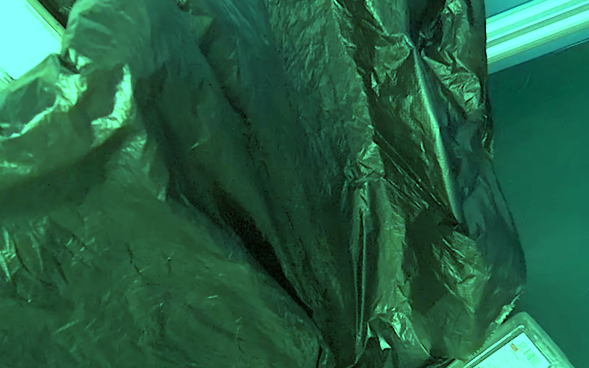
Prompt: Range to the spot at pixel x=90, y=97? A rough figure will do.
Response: About 15 centimetres

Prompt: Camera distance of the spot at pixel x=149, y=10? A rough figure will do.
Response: About 17 centimetres

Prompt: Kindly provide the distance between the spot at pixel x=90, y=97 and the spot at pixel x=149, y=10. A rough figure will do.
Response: About 3 centimetres

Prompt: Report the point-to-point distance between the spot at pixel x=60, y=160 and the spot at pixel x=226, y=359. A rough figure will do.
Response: About 14 centimetres

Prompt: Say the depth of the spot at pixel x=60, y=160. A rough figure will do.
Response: About 16 centimetres

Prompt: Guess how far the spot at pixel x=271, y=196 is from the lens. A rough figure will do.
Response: About 25 centimetres

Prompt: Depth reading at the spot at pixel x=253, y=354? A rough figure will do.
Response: About 26 centimetres

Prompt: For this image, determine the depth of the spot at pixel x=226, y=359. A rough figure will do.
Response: About 26 centimetres

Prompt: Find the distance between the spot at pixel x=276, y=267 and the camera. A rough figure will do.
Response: About 26 centimetres

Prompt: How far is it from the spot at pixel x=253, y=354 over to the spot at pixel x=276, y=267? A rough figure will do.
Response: About 5 centimetres

